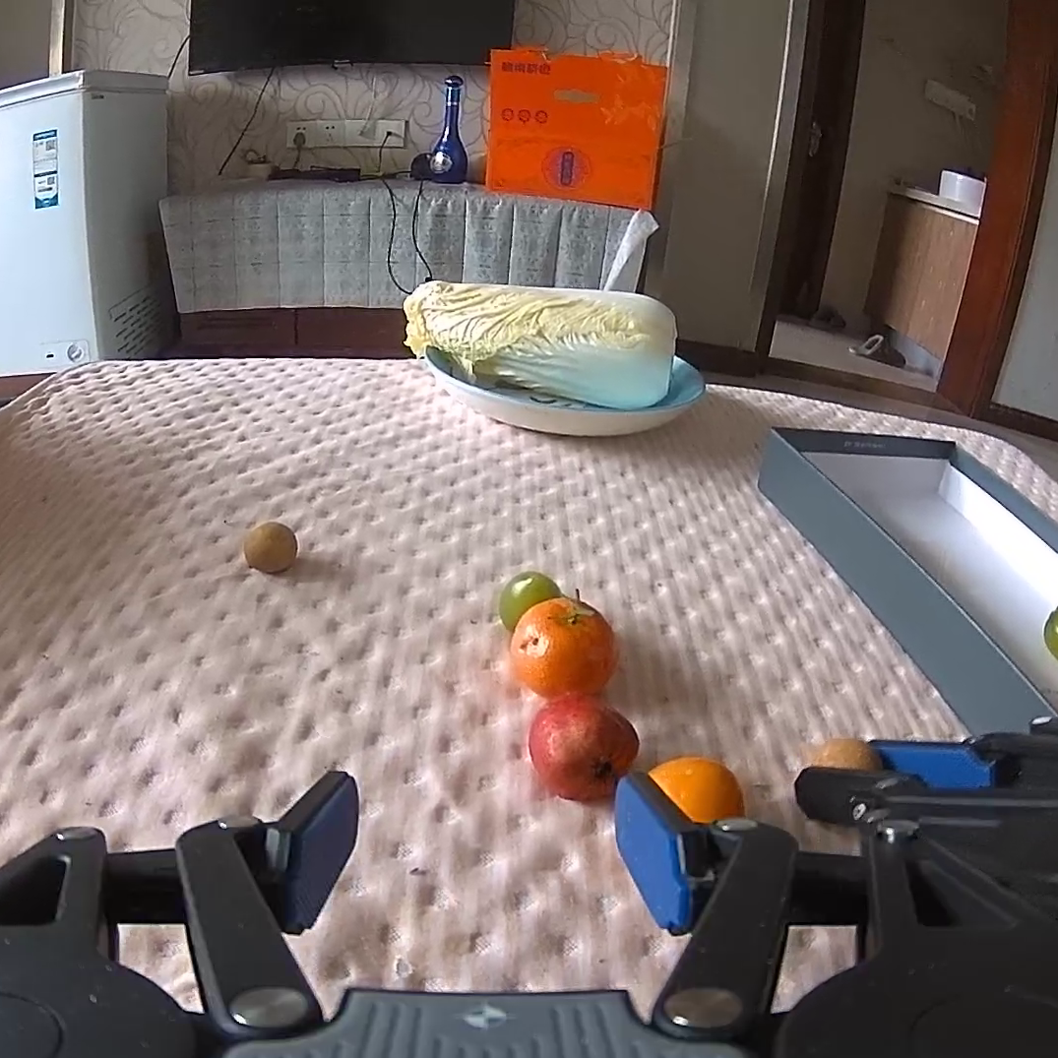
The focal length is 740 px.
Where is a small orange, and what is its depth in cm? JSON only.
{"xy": [564, 646], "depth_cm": 26.0}
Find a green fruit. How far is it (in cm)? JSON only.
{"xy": [530, 589], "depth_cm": 29.1}
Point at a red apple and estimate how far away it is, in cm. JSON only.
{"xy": [580, 744], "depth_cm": 22.4}
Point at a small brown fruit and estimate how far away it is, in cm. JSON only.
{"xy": [269, 543], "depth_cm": 31.9}
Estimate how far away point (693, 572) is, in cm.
35.4
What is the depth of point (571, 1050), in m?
0.05
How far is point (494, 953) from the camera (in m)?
0.19
